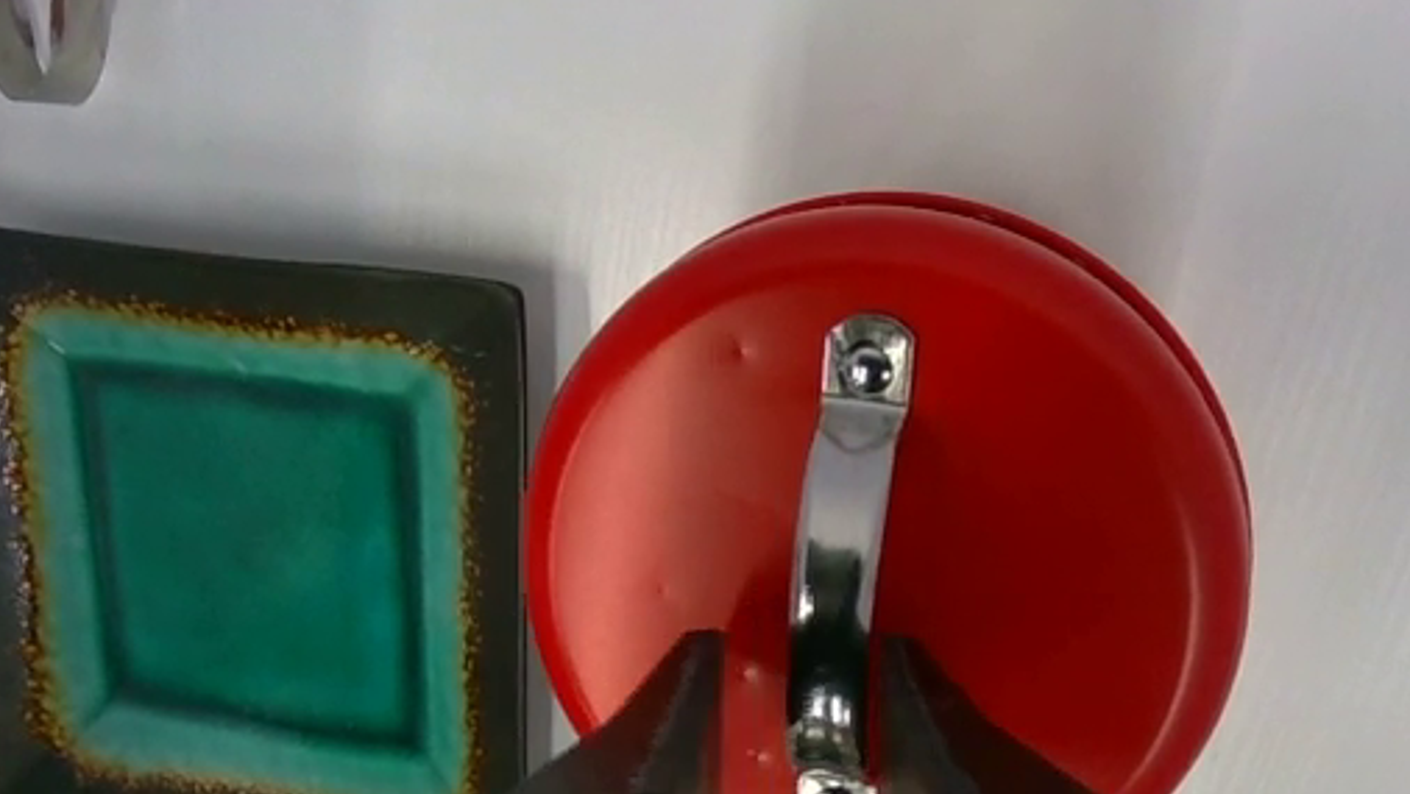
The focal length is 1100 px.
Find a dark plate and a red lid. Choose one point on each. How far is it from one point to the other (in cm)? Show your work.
Dark plate: pixel (229, 477), depth ~ 34.8 cm
Red lid: pixel (1065, 544), depth ~ 14.3 cm
Difference across the image ~ 22.1 cm
Depth difference = 34.8 - 14.3 = 20.5 cm
Total distance = sqrt(difference across the image**2 + depth difference**2) = sqrt(22.1**2 + 20.5**2) = 30.1 cm
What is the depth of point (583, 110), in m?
0.305
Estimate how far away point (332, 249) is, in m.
0.331
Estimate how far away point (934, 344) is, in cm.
14.0
